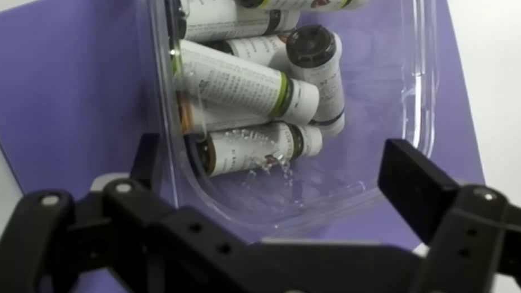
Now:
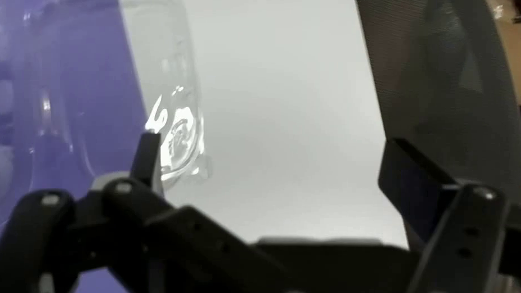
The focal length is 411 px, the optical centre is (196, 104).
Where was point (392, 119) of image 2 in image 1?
out of view
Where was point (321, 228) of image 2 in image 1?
out of view
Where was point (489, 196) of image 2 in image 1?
on the gripper
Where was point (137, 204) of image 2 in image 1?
on the gripper
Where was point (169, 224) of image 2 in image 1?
on the gripper
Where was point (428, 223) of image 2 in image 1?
on the gripper
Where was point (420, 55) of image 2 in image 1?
out of view
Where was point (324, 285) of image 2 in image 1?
on the gripper
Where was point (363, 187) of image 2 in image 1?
out of view
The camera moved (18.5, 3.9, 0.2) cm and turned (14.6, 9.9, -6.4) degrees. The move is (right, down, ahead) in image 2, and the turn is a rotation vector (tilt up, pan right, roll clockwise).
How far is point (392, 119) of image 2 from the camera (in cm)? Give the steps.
In image 1: out of view, so can't triangulate
Depth: about 65.6 cm
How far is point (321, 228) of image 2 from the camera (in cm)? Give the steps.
In image 1: out of view, so can't triangulate
Depth: about 47.6 cm
